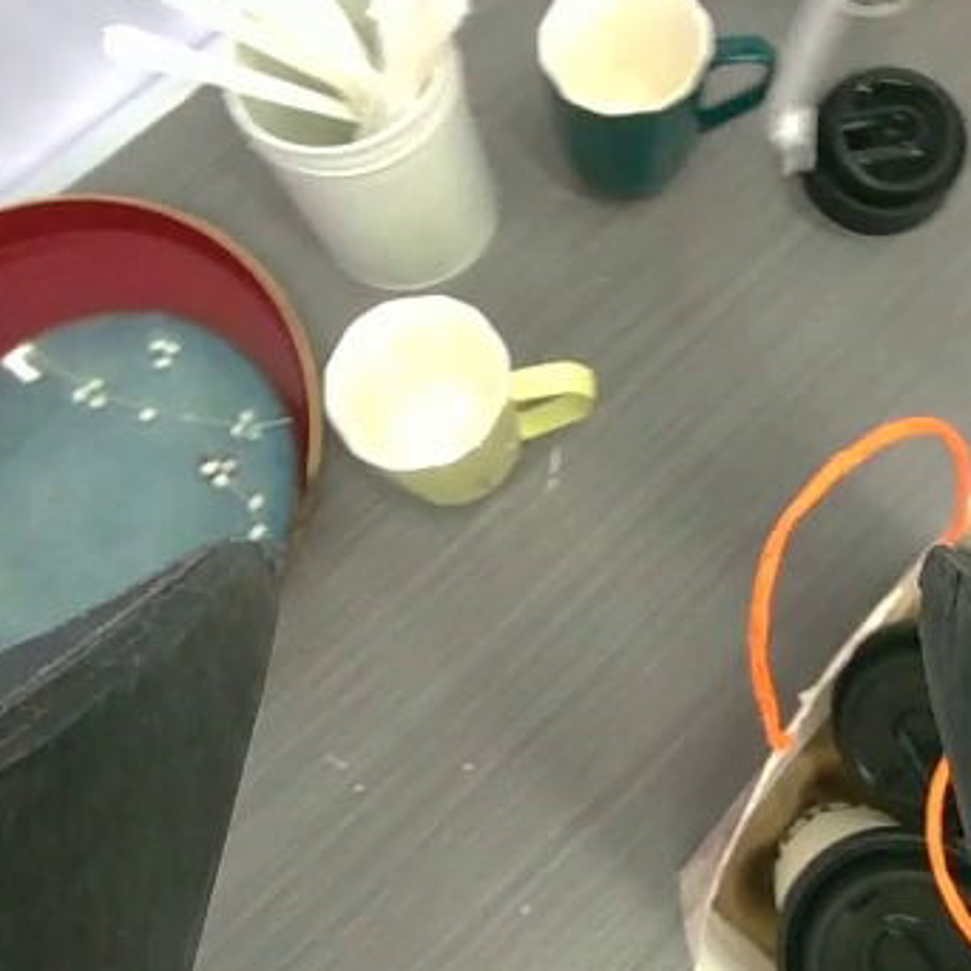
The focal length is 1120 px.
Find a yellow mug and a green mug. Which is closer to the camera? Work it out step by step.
Yellow mug: pixel (430, 401), depth ≈ 51.4 cm
Green mug: pixel (626, 41), depth ≈ 57.9 cm
Comparison: 51.4 < 57.9
Answer: yellow mug
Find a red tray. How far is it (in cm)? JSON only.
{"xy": [32, 268], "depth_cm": 64.4}
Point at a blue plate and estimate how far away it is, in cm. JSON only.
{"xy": [120, 444], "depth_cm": 60.0}
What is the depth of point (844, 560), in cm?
58.4
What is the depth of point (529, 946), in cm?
53.6
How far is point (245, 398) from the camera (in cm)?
59.5
